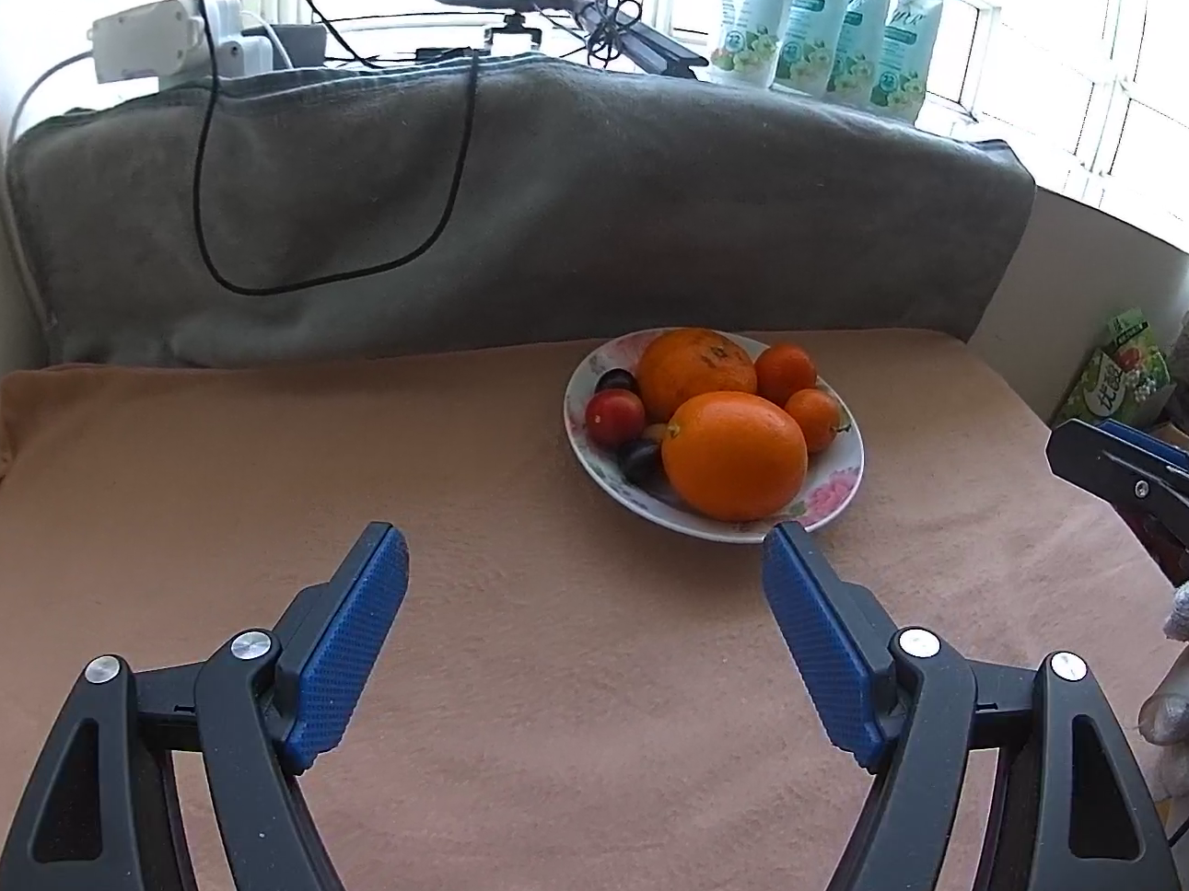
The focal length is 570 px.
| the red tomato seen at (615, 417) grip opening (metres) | 0.032 |
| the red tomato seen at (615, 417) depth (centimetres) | 29.7 |
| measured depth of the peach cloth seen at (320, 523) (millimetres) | 267 |
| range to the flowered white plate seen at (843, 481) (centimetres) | 29.0 |
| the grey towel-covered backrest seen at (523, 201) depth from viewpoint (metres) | 0.310 |
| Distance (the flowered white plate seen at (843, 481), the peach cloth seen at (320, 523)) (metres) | 0.284 |
